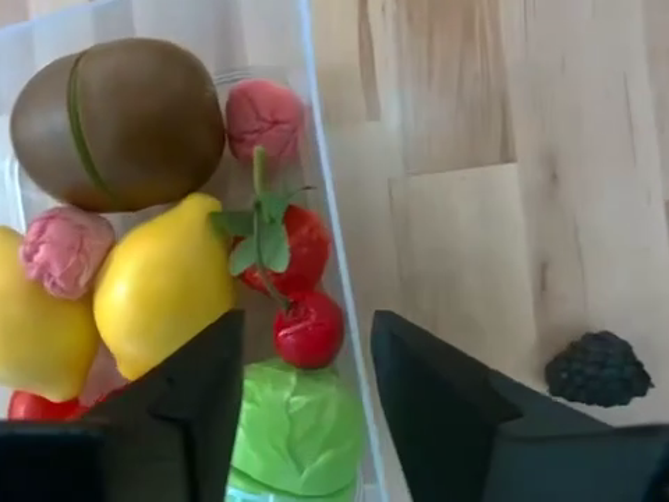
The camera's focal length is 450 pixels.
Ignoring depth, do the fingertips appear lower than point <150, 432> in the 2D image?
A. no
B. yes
A. no

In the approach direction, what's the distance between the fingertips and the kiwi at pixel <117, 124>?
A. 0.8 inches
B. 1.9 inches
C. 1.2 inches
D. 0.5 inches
C. 1.2 inches

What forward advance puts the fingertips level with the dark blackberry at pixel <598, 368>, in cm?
1.7 centimetres

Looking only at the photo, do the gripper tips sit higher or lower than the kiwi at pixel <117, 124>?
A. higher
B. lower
B. lower

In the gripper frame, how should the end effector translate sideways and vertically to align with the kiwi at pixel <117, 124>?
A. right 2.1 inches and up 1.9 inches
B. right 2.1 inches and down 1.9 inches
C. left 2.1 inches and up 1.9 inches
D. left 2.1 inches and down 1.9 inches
C. left 2.1 inches and up 1.9 inches

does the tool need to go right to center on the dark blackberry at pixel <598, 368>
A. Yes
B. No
A. Yes

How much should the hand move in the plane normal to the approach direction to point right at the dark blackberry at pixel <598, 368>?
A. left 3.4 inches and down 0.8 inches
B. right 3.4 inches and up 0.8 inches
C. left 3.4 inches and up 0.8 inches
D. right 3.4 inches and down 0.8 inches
D. right 3.4 inches and down 0.8 inches

